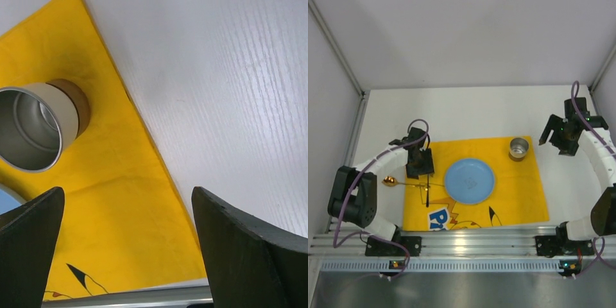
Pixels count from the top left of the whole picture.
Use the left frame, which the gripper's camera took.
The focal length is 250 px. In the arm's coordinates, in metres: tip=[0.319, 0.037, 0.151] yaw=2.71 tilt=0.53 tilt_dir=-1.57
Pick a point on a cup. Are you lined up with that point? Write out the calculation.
Cup: pixel (23, 128)
Going straight down, the gripper lands at: (159, 127)
Error right in the image ≈ -0.138 m
Error up in the image ≈ -0.001 m
Image right, in the arm's axes = (cos(yaw), sin(yaw)) = (cos(2.71), sin(2.71)) = (-0.908, 0.418)
Image up, in the arm's axes = (-sin(yaw), cos(yaw)) = (-0.418, -0.908)
Move = error right × image right + error up × image up = -0.138 × (-0.908, 0.418) + (-0.001) × (-0.418, -0.908) = (0.126, -0.057) m
Goal = tip + move = (0.319, 0.037) + (0.126, -0.057) = (0.445, -0.020) m
Length of the move = √(0.126² + (-0.057)²) = 0.138 m
Lined up (within 0.02 m)? 0.138 ≥ 0.02, so no
